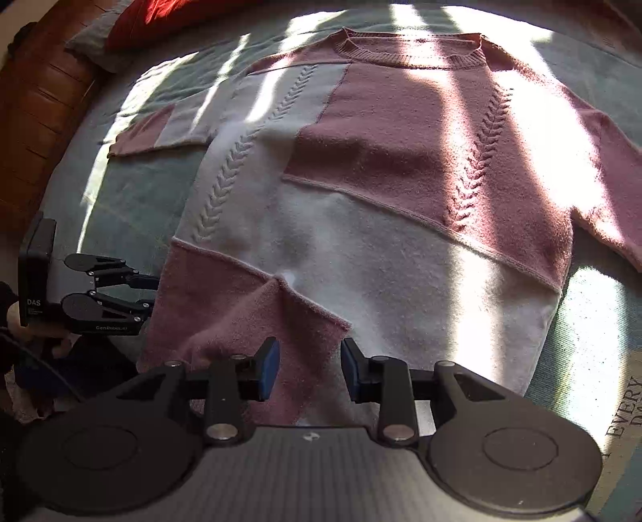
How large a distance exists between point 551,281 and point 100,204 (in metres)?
0.73

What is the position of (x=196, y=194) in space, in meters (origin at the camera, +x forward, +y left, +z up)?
(0.338, 0.141, 0.101)

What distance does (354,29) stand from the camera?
0.34 m

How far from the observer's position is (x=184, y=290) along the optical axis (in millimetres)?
312

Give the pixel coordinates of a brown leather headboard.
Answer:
(31,100)

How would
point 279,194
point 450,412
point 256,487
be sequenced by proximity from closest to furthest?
1. point 256,487
2. point 450,412
3. point 279,194

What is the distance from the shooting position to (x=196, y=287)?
310mm

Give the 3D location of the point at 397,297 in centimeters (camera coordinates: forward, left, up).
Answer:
(22.5, -6.7, -1.7)

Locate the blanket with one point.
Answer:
(593,313)

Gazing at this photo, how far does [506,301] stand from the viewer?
189mm

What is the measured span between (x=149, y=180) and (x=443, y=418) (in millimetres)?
517

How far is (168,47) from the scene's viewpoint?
0.65 metres

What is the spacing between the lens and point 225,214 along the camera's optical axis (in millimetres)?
321

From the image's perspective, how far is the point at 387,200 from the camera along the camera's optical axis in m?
0.24

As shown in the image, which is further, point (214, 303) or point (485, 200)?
point (214, 303)

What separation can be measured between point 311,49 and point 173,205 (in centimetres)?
30.7

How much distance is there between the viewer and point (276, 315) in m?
0.26

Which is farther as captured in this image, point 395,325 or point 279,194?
point 279,194

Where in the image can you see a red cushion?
(160, 15)

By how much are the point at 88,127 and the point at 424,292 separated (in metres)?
1.20
